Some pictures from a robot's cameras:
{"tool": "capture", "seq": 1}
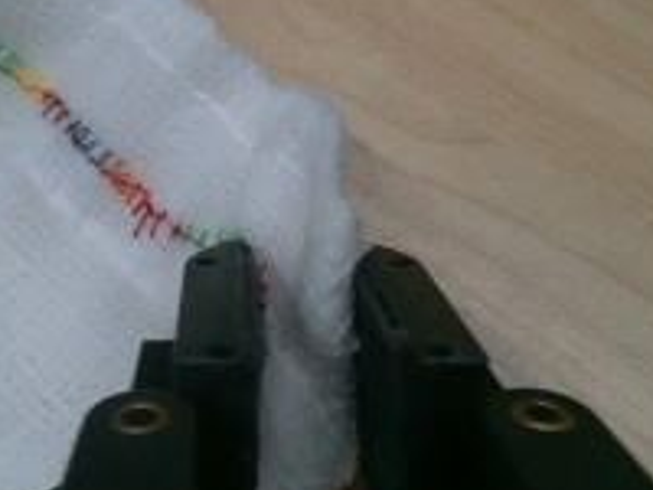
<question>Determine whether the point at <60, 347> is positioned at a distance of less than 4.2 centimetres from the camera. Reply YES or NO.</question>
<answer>NO</answer>
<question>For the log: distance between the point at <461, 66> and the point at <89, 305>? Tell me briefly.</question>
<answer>About 8.4 centimetres.</answer>
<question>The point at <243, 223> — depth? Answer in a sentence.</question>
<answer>It's about 9.6 centimetres away.</answer>
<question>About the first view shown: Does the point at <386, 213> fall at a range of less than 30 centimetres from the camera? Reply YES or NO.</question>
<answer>YES</answer>
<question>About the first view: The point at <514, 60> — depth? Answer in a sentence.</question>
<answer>It's roughly 13.9 centimetres from the lens.</answer>
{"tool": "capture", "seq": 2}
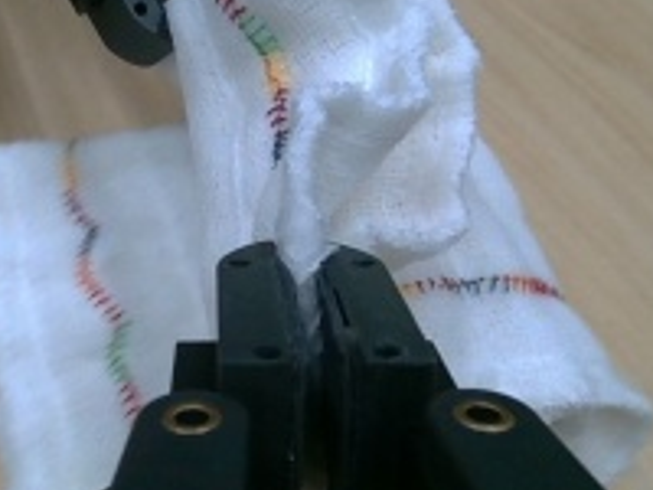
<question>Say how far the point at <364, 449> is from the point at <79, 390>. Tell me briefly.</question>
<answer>roughly 11.0 centimetres</answer>
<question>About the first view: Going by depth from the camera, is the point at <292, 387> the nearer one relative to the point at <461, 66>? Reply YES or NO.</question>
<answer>YES</answer>
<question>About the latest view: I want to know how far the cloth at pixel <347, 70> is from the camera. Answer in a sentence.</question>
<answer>The depth is 12.8 centimetres.</answer>
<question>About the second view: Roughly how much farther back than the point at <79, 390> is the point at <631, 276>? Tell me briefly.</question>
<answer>5.9 centimetres more distance.</answer>
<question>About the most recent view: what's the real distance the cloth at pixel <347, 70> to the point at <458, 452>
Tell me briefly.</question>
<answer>approx 8.0 centimetres</answer>
